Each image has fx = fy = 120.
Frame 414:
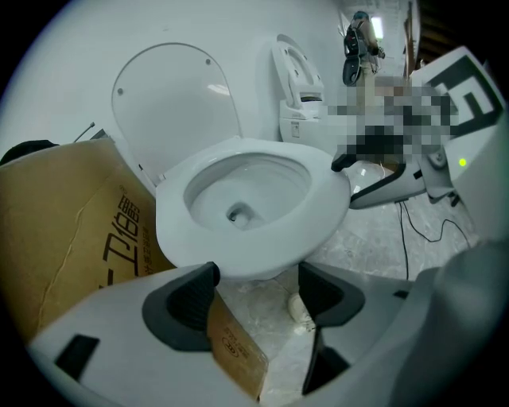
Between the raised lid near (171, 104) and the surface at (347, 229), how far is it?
Around 89.0 cm.

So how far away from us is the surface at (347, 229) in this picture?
Roughly 52.7 cm.

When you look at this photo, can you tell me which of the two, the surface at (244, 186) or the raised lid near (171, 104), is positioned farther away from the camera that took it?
The surface at (244, 186), by depth.

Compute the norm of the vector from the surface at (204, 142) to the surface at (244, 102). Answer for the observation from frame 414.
~48.3 cm

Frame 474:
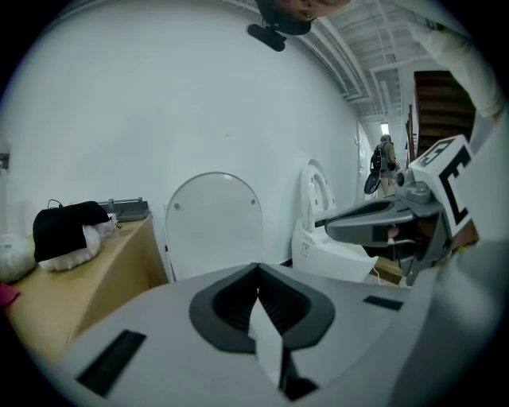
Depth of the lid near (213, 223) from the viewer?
Approximately 40.2 cm.

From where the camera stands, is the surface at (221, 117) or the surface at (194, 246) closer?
That would be the surface at (194, 246).

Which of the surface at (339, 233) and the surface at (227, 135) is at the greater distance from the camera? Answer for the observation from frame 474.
The surface at (227, 135) is more distant.

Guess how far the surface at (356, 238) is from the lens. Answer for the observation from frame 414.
Maybe 48.9 cm.

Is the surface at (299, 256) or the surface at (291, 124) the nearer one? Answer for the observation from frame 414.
The surface at (299, 256).

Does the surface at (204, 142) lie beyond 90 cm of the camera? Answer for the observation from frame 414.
No

